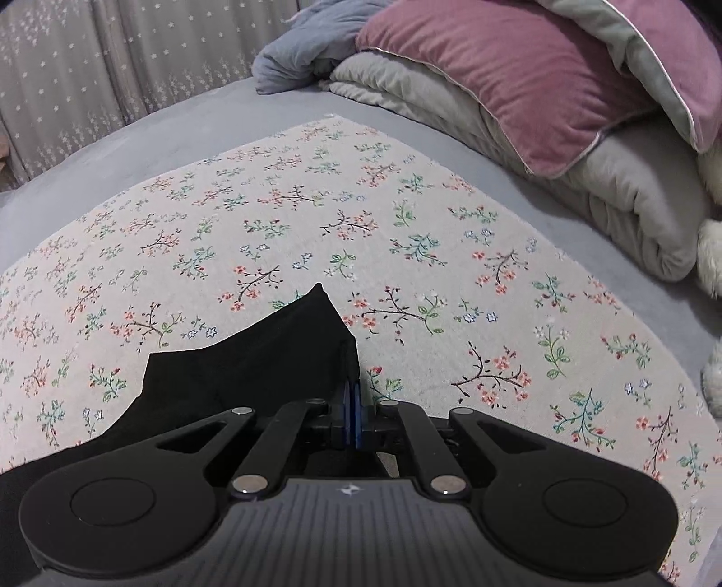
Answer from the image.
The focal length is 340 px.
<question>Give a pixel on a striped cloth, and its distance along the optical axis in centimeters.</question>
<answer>No striped cloth in this image</answer>
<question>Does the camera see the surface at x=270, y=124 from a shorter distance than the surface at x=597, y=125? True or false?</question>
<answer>False</answer>
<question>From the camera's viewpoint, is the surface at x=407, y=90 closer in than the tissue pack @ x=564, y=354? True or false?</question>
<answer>Not found</answer>
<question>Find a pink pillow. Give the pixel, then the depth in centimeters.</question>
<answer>x=510, y=77, 26.5 cm</answer>
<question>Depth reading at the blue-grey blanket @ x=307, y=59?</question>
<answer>62.3 cm</answer>
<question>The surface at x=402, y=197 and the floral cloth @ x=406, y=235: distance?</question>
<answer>6.2 cm</answer>
